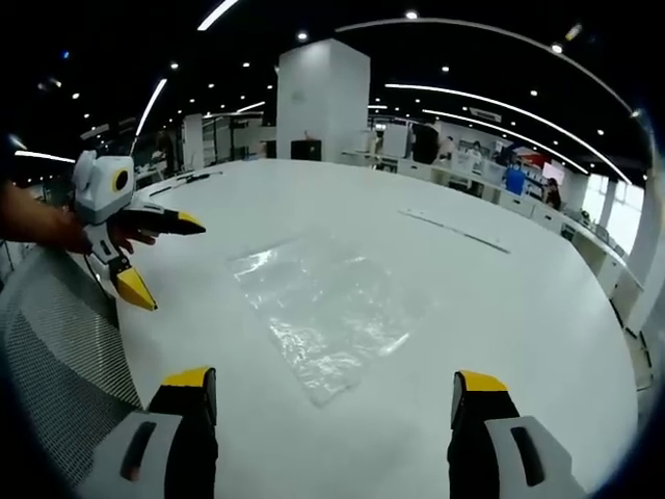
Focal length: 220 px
I want to know how far the white pillar seen at (x=322, y=98) is from the camera. -> 2.1 meters from the camera.
What's the depth to the bag seen at (x=327, y=312)? -> I'd say 0.2 meters.
How far is the point at (x=312, y=136) from where the picture was taken? -> Its depth is about 2.4 meters.
The point at (x=312, y=136) and the white pillar seen at (x=322, y=98): distance? -> About 0.5 meters.
Which is the closer of the two, the point at (x=398, y=178) or the point at (x=201, y=247)? -> The point at (x=201, y=247) is closer to the camera.
Which is at a greater distance from the camera, the point at (x=373, y=122) or the point at (x=154, y=178)? -> That's the point at (x=373, y=122).
